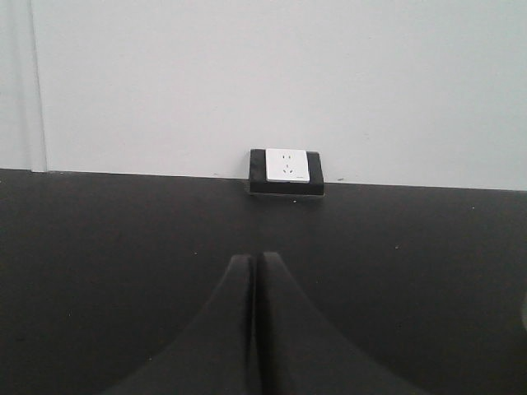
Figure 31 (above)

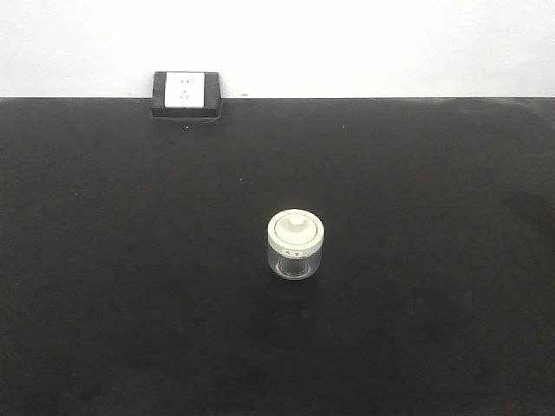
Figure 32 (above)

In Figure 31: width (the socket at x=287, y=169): 8.4cm
